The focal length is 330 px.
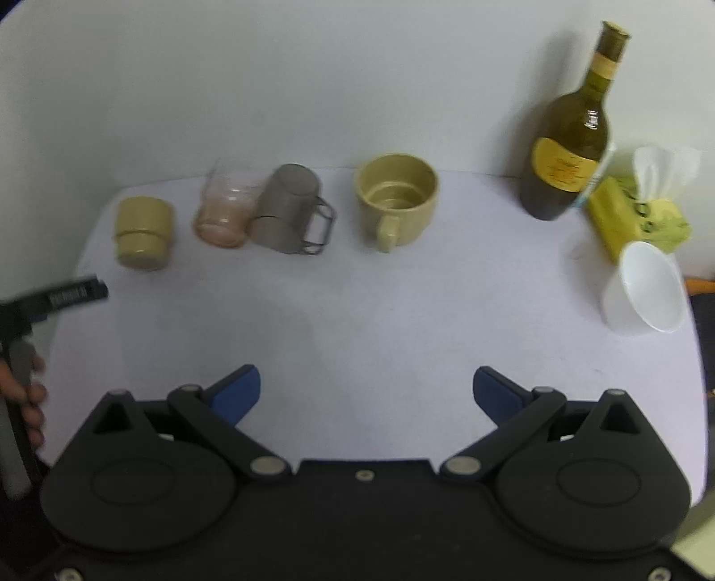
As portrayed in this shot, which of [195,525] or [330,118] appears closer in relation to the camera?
[195,525]

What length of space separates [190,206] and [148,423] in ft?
1.523

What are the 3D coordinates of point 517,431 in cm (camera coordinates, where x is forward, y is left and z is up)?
(6.8, -3.5, -3.0)

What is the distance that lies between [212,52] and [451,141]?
1.090 feet

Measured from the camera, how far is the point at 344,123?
1.271 feet

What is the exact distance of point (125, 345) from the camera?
0.340m

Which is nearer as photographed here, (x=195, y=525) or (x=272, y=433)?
(x=195, y=525)

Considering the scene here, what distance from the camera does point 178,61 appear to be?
263 mm

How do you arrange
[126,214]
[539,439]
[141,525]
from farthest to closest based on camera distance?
[126,214], [539,439], [141,525]

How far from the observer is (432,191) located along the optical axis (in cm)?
37.2

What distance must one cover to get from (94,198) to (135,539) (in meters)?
0.602

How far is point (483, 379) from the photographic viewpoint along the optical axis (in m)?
0.118

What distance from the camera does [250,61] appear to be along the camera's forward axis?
290 mm

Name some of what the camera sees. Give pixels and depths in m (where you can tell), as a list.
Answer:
- yellow tissue pack (639, 215): 0.328 m
- pinkish glass cup (228, 210)
- dark wine bottle (570, 148): 0.290 m
- grey transparent handled cup (291, 210)
- upright yellow mug (396, 199): 0.402 m
- tilted white paper cup (644, 291): 0.324 m

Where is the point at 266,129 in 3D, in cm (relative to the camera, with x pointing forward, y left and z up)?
(38.0, 13.1, 22.7)

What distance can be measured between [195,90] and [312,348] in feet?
1.121

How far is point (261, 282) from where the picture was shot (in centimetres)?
37.2

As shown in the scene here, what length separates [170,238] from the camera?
14.87 inches
